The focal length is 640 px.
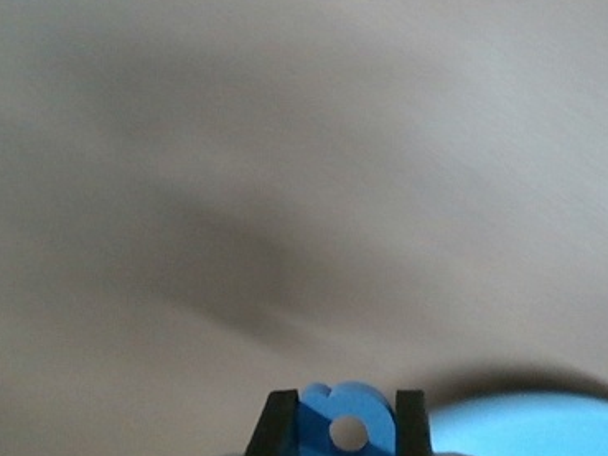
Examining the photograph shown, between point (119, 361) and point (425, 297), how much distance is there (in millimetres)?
117

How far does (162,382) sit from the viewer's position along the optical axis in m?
0.253

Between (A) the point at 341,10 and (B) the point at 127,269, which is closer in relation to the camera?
(A) the point at 341,10

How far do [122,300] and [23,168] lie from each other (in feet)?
0.193

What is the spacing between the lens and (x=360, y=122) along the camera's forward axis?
225mm

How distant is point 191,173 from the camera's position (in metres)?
0.235

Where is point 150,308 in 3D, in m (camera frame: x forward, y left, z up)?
(0.248, 0.056, -0.030)

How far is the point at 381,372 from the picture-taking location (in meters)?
0.244

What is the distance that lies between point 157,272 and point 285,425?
11.4cm

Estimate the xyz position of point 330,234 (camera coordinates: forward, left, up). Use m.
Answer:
(0.235, -0.010, -0.002)

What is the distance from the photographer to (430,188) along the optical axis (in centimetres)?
22.7

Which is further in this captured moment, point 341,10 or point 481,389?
point 481,389

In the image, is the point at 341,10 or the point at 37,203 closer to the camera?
the point at 341,10

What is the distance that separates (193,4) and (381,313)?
0.129 meters

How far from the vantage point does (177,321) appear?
0.812 ft

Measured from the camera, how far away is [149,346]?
9.87 inches

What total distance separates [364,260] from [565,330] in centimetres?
8.1

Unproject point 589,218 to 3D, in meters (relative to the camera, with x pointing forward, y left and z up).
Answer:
(0.224, -0.105, 0.003)

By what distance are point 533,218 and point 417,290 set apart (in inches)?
1.98

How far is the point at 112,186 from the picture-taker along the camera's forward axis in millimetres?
239

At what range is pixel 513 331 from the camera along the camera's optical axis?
0.235m
